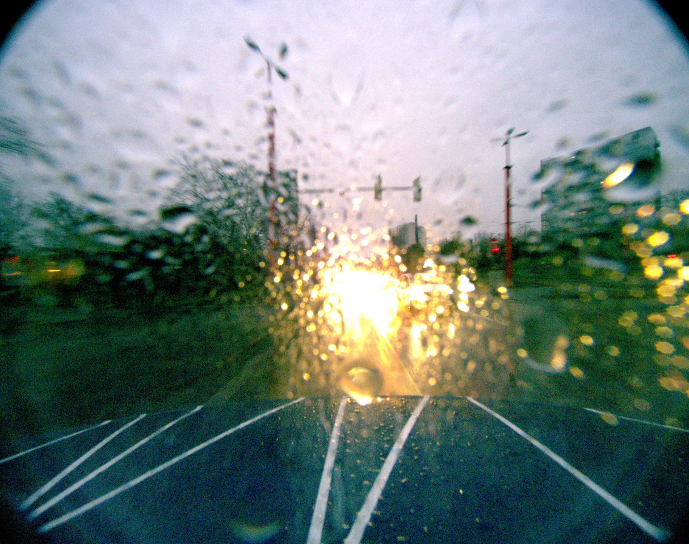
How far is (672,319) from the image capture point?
7.10m

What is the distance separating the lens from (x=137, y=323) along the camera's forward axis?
9.61 metres

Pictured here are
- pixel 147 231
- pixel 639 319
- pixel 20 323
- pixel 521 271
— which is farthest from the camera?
pixel 521 271

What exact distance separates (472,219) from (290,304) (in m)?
12.7

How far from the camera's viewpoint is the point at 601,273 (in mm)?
43767

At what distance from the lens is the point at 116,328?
8.49 meters

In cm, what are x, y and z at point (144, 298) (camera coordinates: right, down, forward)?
(-1344, 160, 1614)

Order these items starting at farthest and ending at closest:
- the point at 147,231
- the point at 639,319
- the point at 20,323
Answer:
1. the point at 147,231
2. the point at 20,323
3. the point at 639,319

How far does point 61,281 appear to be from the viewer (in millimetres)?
17330

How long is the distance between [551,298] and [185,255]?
25.3 metres

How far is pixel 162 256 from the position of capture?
19.3 meters

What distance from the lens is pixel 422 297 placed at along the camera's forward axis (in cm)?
1023

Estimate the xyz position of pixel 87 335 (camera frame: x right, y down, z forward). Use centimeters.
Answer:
(-816, 193, 763)

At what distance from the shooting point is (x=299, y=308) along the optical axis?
12.3 m

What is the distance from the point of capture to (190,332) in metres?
7.47

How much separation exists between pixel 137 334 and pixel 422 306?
32.9ft

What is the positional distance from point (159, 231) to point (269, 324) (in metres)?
17.5

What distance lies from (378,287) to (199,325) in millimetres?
15617

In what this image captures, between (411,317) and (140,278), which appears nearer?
(411,317)

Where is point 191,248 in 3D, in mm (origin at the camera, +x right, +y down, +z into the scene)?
(-12947, -2198, 20258)

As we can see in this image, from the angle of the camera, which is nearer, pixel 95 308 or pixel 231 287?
pixel 95 308

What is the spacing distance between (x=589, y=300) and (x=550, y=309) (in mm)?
3839
